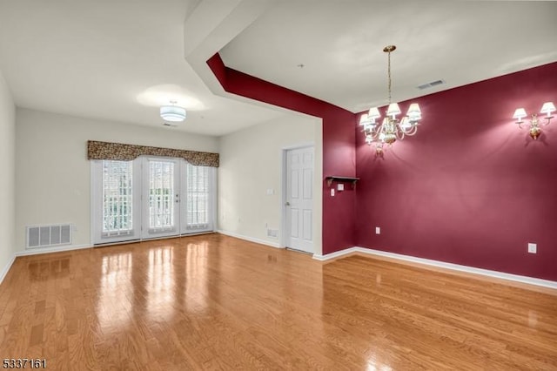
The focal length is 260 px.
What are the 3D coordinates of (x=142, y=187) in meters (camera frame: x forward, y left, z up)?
(6.37, 3.31, -0.05)

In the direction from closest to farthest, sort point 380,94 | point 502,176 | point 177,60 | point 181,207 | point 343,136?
point 177,60 → point 502,176 → point 380,94 → point 343,136 → point 181,207

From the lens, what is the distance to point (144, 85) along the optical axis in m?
3.92

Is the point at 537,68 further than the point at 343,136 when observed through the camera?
No

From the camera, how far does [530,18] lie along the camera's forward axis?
2484 millimetres

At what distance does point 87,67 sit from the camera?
11.0 feet

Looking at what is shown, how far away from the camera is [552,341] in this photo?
2213mm

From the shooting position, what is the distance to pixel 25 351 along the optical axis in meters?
2.06

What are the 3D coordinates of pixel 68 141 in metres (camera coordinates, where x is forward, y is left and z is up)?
(5.49, 4.40, 0.92)

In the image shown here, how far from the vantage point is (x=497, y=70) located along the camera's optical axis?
11.7 ft

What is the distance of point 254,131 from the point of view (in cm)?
646

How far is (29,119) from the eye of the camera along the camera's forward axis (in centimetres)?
509

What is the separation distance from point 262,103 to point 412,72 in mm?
2138

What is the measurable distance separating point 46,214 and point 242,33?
539 cm

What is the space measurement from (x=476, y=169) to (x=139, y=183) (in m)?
6.79

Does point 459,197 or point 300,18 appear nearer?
point 300,18

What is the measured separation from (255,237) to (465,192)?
4281 millimetres

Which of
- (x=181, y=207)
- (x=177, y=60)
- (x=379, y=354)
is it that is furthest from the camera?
(x=181, y=207)

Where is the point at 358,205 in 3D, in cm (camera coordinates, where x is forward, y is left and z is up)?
(548, -167, -43)

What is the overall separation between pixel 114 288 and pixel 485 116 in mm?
5709

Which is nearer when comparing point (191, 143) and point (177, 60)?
point (177, 60)

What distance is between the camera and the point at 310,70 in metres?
3.58

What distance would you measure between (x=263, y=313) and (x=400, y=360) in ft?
4.30
